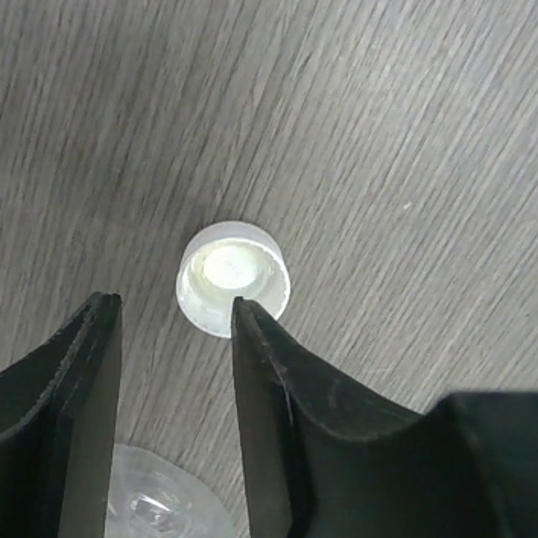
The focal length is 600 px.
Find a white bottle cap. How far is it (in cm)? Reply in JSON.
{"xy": [233, 259], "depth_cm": 16.6}
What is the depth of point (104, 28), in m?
0.150
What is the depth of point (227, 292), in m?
0.171
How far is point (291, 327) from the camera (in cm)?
18.2
